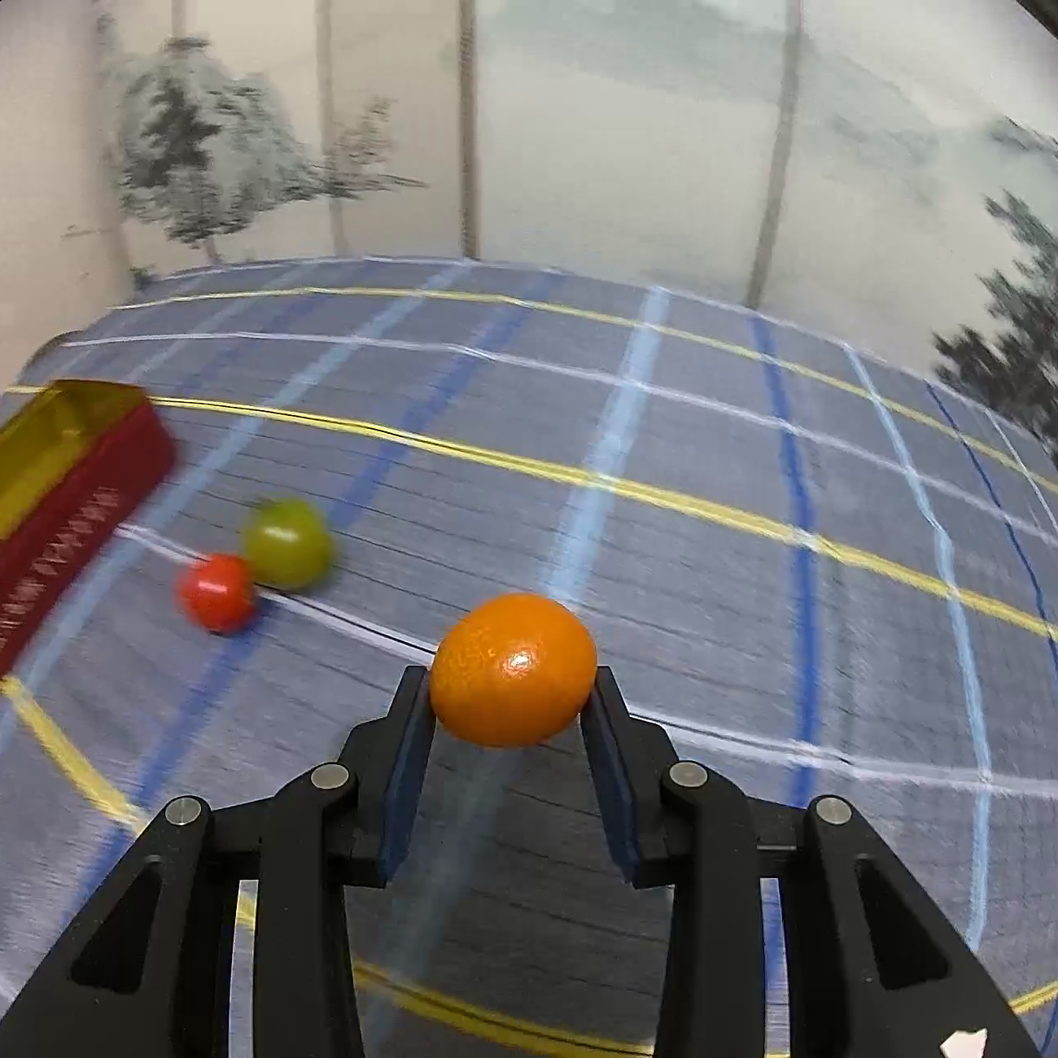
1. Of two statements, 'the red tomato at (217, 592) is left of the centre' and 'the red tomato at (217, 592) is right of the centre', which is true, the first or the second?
the first
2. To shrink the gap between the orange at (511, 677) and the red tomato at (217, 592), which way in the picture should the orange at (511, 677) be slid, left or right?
left
